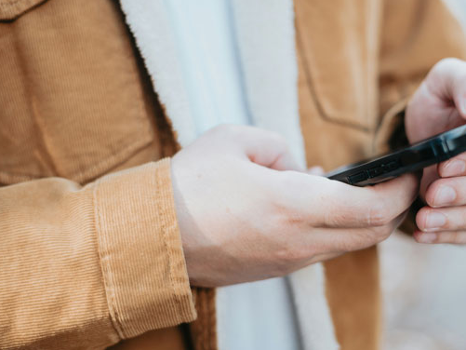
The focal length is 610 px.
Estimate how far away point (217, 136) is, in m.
0.456
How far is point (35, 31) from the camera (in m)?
0.455
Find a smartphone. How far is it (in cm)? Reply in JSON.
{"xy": [437, 146], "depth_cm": 39.2}
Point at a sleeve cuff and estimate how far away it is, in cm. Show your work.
Pixel: (142, 249)
Opposite edges: (131, 169), (152, 328)
Size in pixels = √((152 - 131)² + (328 - 169)²) = 160 px
True size ≈ 11.0 cm
Depth = focal length × true size / size in pixels = 610 × 11.0 / 160 = 41.9 cm
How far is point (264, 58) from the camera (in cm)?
52.2
